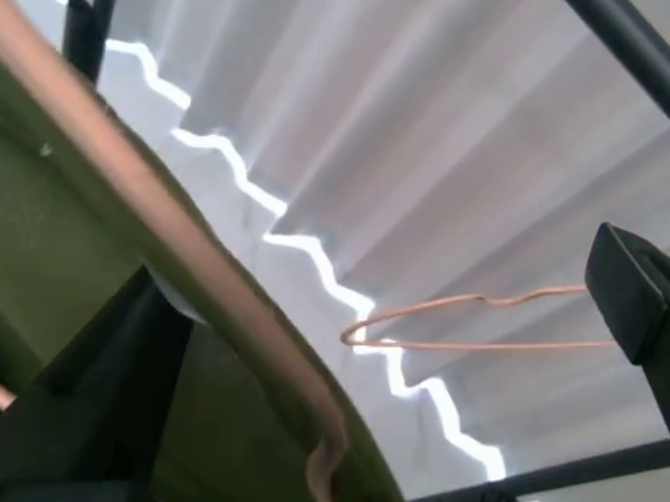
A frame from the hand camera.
measured depth of the spot at pixel (314, 20): 1.17 m.
the spot at pixel (214, 200) depth value: 1.45 m.
distance camera to the spot at pixel (523, 375): 1.26 m.
depth to the spot at pixel (281, 239): 1.49 m.
direct distance the spot at pixel (355, 154)–the spot at pixel (281, 239): 0.37 m.
the spot at pixel (355, 154) range from camera: 1.27 m.
distance the spot at pixel (523, 375) to the spot at pixel (239, 225): 0.87 m.
depth of the spot at pixel (239, 225): 1.45 m.
